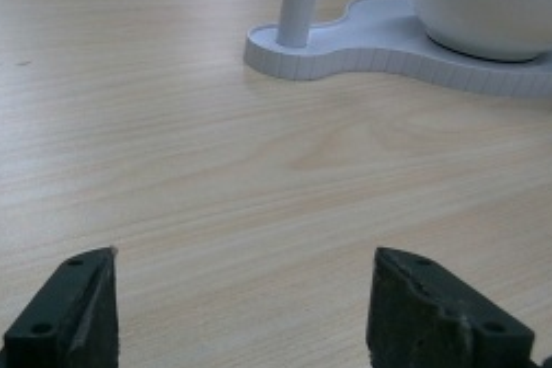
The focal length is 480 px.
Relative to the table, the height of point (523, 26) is 4 centimeters.
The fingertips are 4 centimeters off the table.
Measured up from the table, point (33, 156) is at 0 centimeters.
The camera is 12 centimeters above the table.
